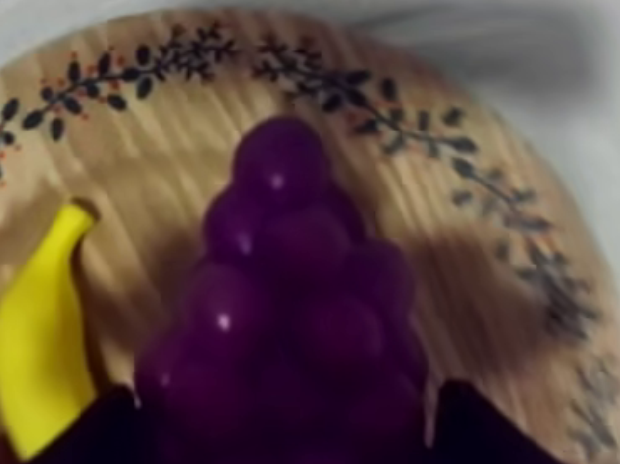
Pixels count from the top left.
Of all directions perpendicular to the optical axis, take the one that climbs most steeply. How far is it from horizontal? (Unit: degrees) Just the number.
1

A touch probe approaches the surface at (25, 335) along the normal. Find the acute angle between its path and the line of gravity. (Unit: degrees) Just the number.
23

